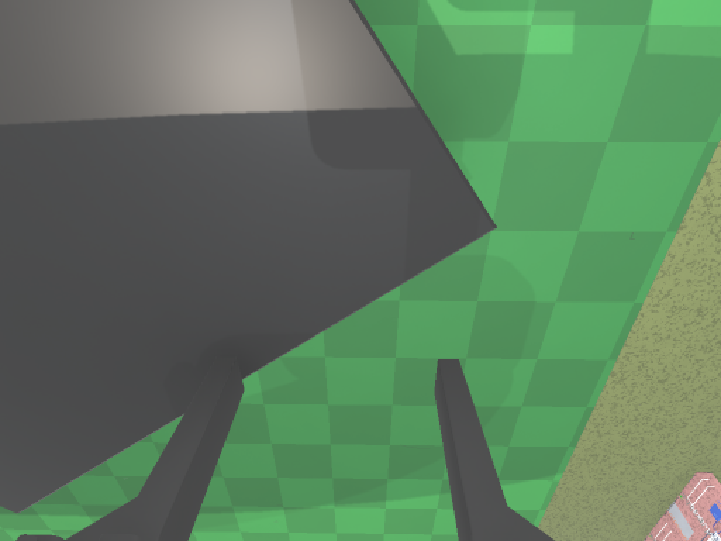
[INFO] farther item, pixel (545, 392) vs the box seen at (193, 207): pixel (545, 392)
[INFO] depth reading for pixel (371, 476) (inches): 10
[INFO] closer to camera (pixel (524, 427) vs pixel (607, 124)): pixel (607, 124)
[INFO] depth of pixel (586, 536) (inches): 64
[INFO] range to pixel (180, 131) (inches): 3
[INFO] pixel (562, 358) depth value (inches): 8
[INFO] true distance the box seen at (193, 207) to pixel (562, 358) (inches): 7
